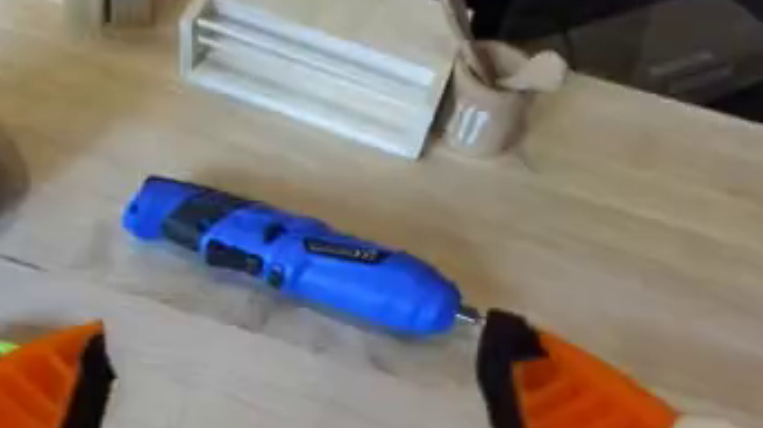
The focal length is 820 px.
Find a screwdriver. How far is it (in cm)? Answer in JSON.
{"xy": [295, 253], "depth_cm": 47.2}
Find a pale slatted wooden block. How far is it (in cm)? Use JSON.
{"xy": [322, 43], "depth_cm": 56.0}
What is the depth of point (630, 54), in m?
1.626
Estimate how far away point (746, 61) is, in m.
1.665
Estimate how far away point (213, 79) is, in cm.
59.2
